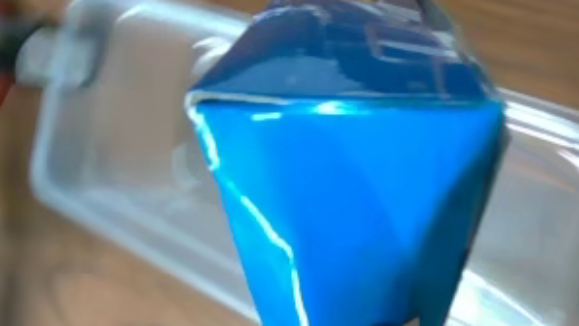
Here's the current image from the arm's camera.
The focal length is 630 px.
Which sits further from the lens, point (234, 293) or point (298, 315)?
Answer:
Point (234, 293).
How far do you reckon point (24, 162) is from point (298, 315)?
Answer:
Approximately 57.3 centimeters.
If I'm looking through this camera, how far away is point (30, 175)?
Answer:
Approximately 57.7 centimeters.
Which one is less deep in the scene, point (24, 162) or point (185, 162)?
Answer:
Point (185, 162).
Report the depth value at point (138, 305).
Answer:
Approximately 49.2 centimeters.
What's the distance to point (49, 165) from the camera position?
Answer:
Approximately 55.8 centimeters.
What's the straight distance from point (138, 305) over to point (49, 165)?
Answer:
Approximately 15.3 centimeters.
